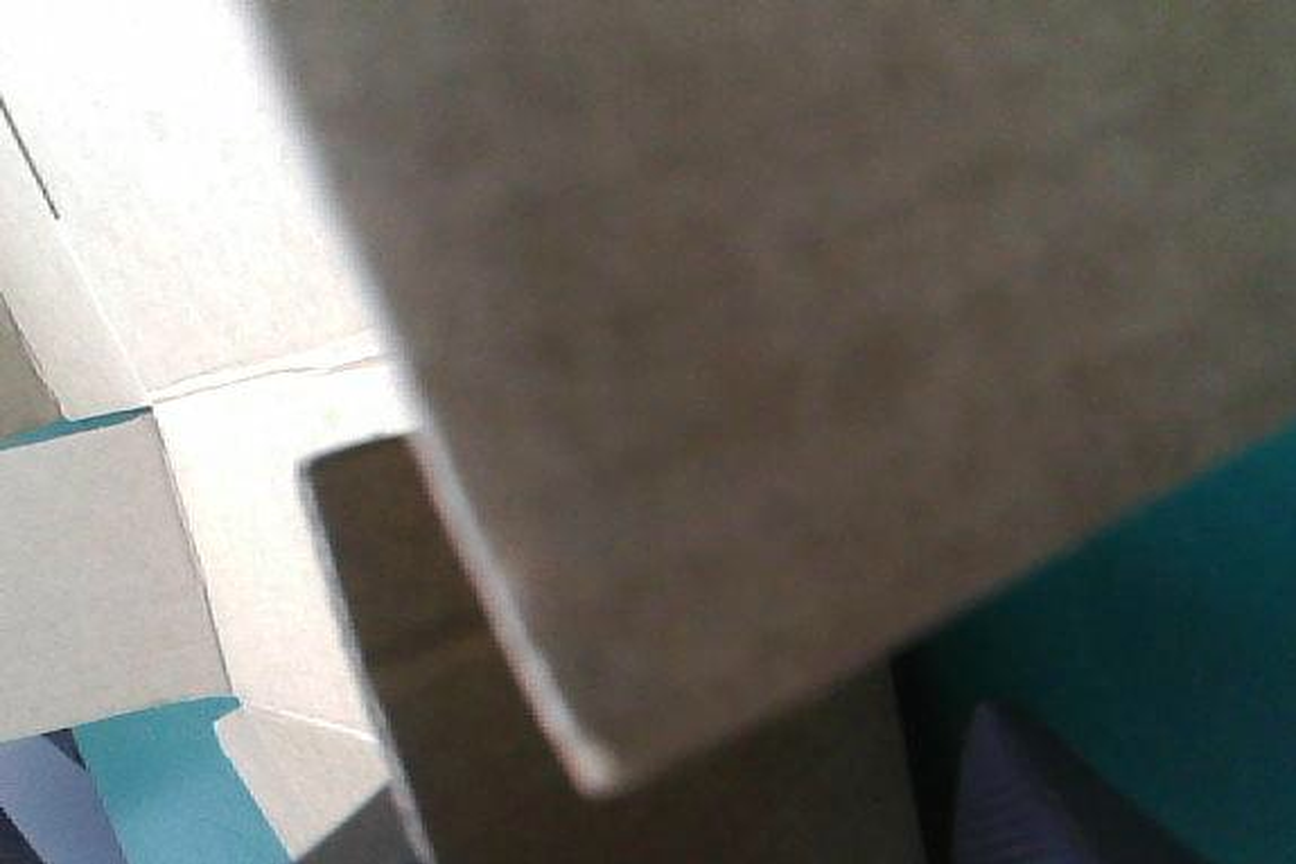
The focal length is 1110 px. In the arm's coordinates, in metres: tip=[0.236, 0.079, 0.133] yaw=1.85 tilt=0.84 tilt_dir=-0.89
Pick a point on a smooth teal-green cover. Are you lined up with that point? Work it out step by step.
Smooth teal-green cover: at (1236, 653)
Going straight down, the gripper lands at: (732, 781)
Gap right in the image ≈ 0.031 m
Gap up in the image ≈ 0.009 m
Image right, in the arm's axes = (cos(yaw), sin(yaw)) = (cos(1.85), sin(1.85)) = (-0.276, 0.961)
Image up, in the arm's axes = (-sin(yaw), cos(yaw)) = (-0.961, -0.276)
Move = gap right × image right + gap up × image up = 0.031 × (-0.276, 0.961) + 0.009 × (-0.961, -0.276) = (-0.017, 0.027) m
Goal = tip + move = (0.236, 0.079) + (-0.017, 0.027) = (0.219, 0.106) m
Distance to move = √((-0.017)² + 0.027²) = 0.032 m
Lined up (within 0.02 m)? 0.032 ≥ 0.02, so no
